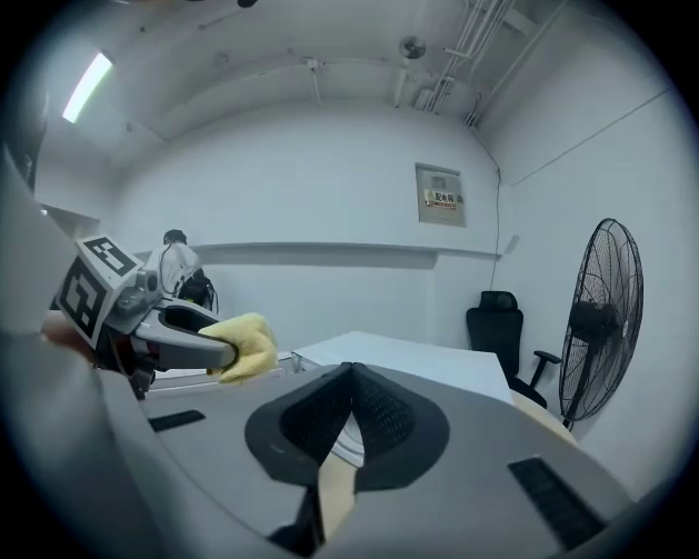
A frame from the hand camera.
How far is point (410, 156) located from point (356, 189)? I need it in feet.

approx. 2.0 ft

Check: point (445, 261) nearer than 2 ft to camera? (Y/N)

N

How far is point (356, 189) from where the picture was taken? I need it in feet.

approx. 3.9 ft

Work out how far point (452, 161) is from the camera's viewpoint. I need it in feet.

approx. 4.0 ft

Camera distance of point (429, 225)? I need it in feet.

approx. 4.0 ft

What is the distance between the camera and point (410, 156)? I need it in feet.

approx. 4.0 ft

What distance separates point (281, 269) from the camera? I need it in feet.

approx. 4.4 ft

